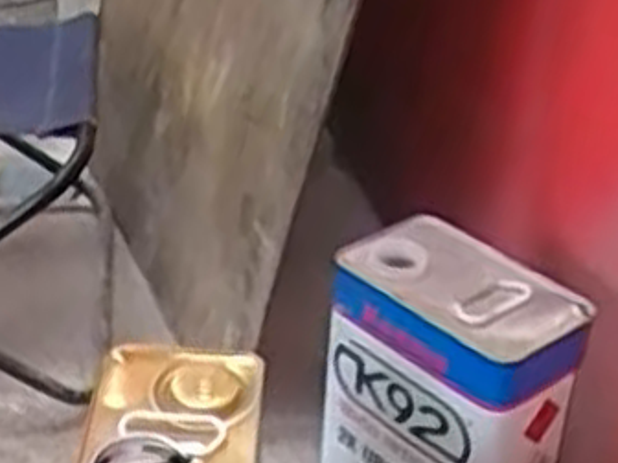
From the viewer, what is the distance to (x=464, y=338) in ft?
2.73

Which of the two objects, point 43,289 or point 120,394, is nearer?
point 120,394

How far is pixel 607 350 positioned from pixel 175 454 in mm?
356

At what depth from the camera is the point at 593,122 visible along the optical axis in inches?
37.64

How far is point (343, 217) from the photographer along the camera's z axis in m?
1.42

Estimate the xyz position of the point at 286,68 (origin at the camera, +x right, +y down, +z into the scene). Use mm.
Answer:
(-18, -125, 952)

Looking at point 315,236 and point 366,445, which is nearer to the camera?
point 366,445

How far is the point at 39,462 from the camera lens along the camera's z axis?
101.7 centimetres

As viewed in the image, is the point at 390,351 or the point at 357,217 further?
the point at 357,217

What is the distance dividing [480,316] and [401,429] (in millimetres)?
109

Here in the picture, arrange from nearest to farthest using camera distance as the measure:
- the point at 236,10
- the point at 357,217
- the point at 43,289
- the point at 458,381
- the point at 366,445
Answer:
1. the point at 458,381
2. the point at 366,445
3. the point at 236,10
4. the point at 43,289
5. the point at 357,217

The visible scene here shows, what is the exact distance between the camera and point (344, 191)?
55.75 inches

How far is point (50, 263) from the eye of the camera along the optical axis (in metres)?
1.24

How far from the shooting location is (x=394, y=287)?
863 millimetres

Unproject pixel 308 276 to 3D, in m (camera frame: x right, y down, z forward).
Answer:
(-0.001, 0.055, 1.520)

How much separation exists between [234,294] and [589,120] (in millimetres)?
320

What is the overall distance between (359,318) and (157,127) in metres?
0.41

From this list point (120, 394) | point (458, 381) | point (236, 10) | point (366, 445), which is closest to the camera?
point (120, 394)

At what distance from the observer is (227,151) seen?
1.06 m

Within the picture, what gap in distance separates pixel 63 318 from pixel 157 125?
210 mm

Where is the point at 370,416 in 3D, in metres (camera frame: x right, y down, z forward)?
(0.044, 0.134, 0.908)

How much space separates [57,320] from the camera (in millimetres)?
1176

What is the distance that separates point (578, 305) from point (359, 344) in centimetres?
15.1
